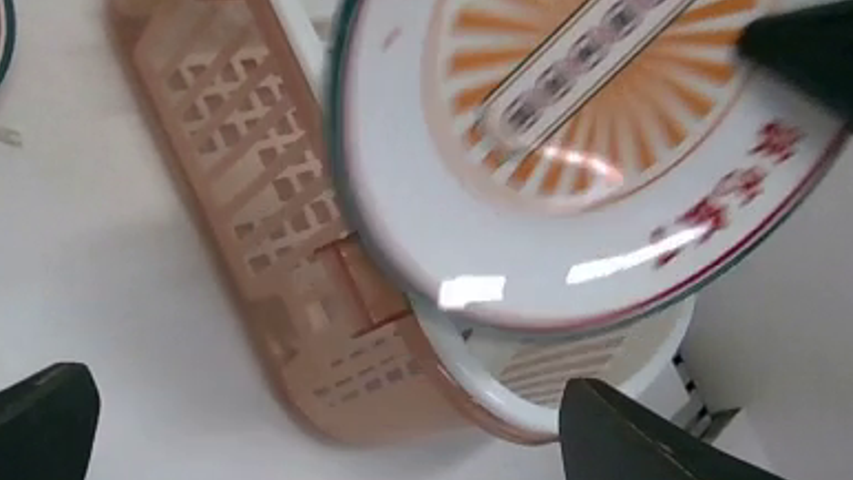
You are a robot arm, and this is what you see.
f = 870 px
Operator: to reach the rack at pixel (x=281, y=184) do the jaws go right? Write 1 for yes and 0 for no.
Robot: 0
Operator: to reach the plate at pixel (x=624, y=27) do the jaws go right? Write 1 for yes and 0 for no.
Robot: 1
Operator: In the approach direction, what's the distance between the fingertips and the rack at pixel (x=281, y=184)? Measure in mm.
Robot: 244 mm.
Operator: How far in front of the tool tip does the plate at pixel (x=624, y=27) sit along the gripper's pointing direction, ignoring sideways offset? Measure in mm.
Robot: 159 mm.
